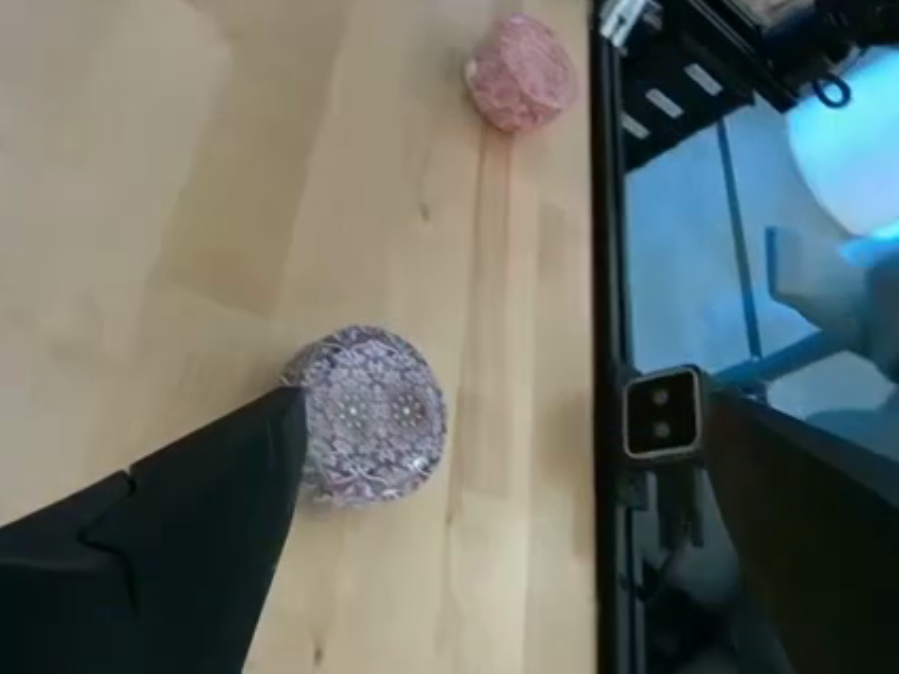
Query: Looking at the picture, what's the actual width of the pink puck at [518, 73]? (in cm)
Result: 6.3
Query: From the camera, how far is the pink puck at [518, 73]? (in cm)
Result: 37.6
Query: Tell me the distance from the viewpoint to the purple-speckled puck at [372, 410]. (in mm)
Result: 241
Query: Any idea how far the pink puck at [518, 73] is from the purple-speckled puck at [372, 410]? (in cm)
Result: 22.2
